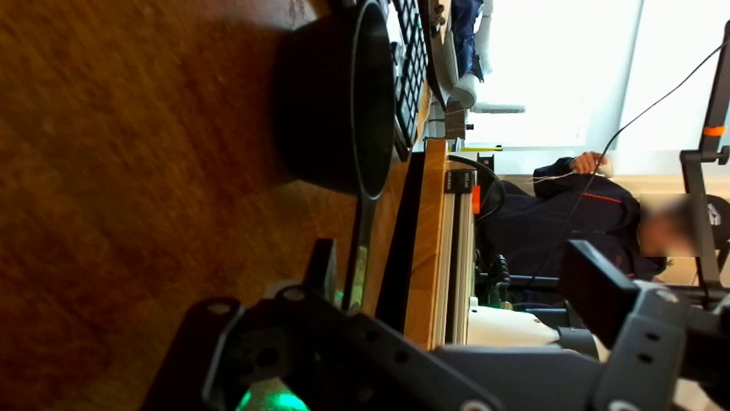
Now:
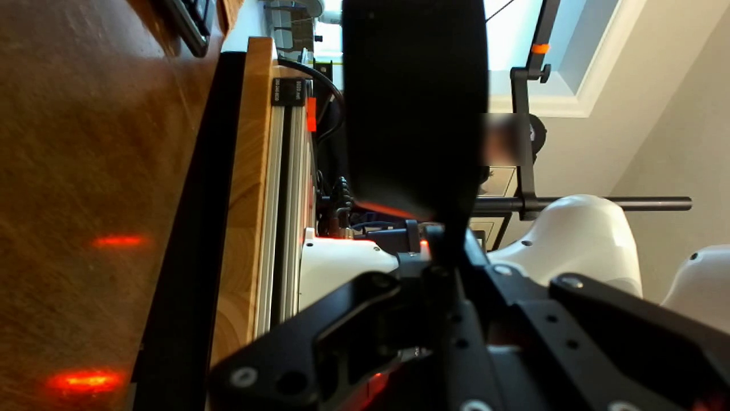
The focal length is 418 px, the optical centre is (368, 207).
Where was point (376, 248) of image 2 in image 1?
[536, 320]
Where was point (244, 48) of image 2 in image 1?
[422, 148]
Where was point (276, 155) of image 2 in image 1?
[448, 233]
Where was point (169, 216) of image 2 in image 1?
[381, 272]
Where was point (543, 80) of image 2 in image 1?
[721, 161]
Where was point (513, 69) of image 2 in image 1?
[683, 152]
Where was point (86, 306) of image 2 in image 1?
hidden
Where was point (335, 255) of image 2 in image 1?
[497, 322]
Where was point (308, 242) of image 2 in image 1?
[472, 308]
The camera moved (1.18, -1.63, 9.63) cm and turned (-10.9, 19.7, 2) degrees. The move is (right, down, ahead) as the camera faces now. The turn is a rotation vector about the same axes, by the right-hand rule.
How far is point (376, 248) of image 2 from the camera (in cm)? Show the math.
Match in image 1: (536, 320)
Lens distortion: small
With the camera's turn undone = (536, 320) rotated by (10.9, -19.7, -2) degrees = (383, 229)
Parallax in y = 229 - 248 = -19 px
Pixels from centre = 229 - 207 = 22 px
Depth = (focal length × move down - pixels from centre × move ahead) / parallax = (418 × (-1.63) - 22 × 9.63) / (-19) = (-681.34 - 211.86) / (-19) = -893.2 / (-19) = 47.0 cm
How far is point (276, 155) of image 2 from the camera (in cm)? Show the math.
Match in image 1: (448, 233)
Lens distortion: small
With the camera's turn undone = (448, 233) rotated by (10.9, -19.7, -2) degrees = (302, 152)
Parallax in x = 302 - 276 = 26 px
Pixels from centre = 302 - 368 = -66 px
Depth = (focal length × move right - pixels from centre × move ahead) / parallax = (418 × 1.18 - (-66) × 9.63) / 26 = (493.24 - (-635.58)) / 26 = 1128.82 / 26 = 43.4 cm
